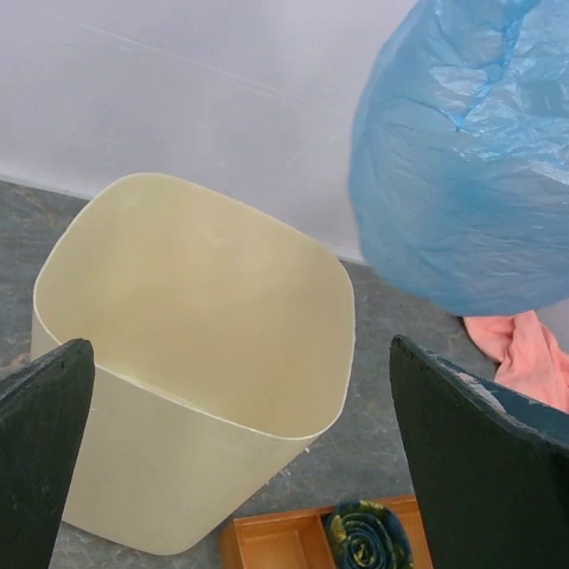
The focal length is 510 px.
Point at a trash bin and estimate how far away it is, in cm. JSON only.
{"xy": [205, 295], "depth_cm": 48.6}
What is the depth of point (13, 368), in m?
0.540
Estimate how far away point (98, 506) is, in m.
0.393
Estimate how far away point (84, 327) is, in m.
0.474
